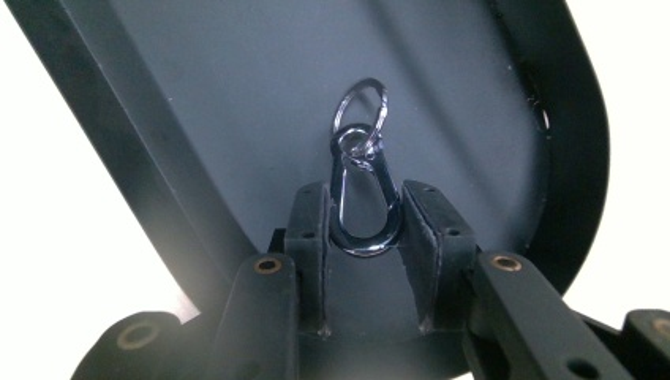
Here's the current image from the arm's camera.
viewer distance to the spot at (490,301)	6 cm
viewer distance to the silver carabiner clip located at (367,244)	10 cm
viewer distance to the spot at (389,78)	14 cm
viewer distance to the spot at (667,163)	15 cm
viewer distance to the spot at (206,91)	14 cm
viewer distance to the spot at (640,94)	14 cm
